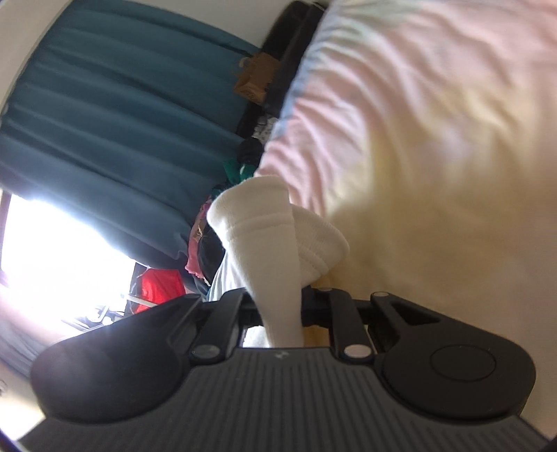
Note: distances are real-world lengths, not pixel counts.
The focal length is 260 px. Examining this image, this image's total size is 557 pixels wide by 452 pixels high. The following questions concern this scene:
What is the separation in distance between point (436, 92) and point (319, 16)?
1165 millimetres

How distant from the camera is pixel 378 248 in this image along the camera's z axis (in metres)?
0.20

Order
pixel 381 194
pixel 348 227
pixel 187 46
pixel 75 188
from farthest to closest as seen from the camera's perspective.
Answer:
pixel 187 46
pixel 75 188
pixel 348 227
pixel 381 194

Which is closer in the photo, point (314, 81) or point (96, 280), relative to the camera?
point (314, 81)

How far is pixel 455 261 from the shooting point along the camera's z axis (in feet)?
0.45

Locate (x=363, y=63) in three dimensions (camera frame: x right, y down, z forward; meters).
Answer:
(0.117, -0.226, 0.322)

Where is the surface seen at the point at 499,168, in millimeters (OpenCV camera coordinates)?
(144, -32, 126)

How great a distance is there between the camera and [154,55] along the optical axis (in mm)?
1348

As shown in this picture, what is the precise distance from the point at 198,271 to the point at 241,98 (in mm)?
1133

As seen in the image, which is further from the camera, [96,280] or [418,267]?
[96,280]

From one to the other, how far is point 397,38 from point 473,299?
0.33 meters

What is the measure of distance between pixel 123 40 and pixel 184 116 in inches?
32.62

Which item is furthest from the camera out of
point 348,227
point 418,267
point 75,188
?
point 75,188

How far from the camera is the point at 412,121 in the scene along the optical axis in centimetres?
21.5

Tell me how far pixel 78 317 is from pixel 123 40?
2.08 meters

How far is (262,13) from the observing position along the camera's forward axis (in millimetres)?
1245

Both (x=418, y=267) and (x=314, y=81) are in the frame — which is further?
(x=314, y=81)

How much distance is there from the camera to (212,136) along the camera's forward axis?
153.4 cm

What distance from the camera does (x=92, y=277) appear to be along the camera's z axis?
144.1 centimetres

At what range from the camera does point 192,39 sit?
1.44 meters

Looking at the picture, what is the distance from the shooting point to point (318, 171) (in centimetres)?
34.4

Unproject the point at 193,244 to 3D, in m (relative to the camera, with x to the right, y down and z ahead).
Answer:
(-0.490, 0.153, 1.342)

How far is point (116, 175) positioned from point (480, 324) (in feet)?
5.57
